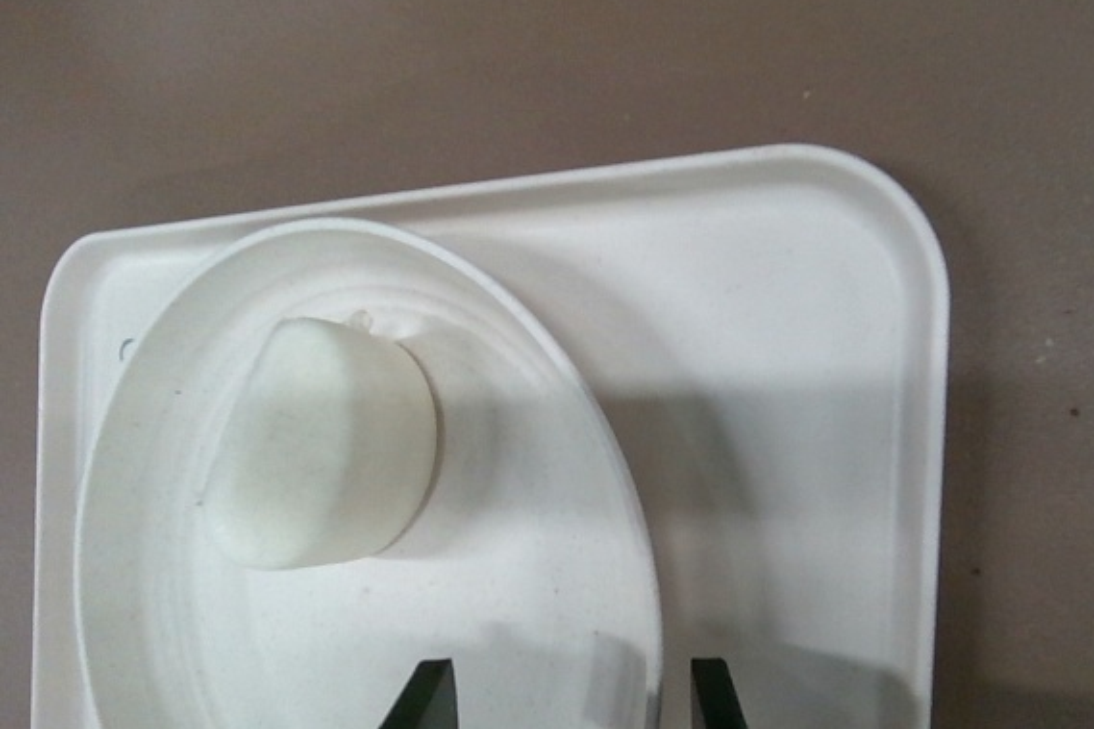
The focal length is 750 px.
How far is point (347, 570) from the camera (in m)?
0.225
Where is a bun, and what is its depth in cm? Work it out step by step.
Pixel: (327, 443)
Edges: (291, 569), (366, 334)
Apparent size = √((366 - 291)² + (569 - 334)²) = 247 px
Physical size ≈ 6.0 cm
Depth = focal length · physical size / apparent size = 750 · 6.0 / 247 = 18.2 cm
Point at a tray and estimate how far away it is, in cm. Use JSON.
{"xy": [787, 385], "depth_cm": 16.7}
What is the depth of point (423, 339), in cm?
21.2
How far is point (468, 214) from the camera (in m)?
0.204
